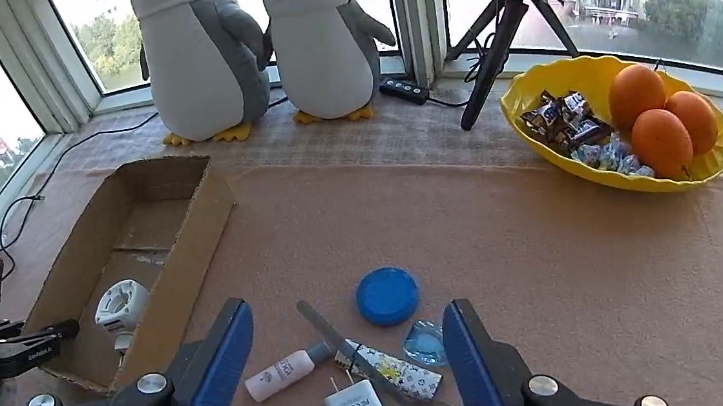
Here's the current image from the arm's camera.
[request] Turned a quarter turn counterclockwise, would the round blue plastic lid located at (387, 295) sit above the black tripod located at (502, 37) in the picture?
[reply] no
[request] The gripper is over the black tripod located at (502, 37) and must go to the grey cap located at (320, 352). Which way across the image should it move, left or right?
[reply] left
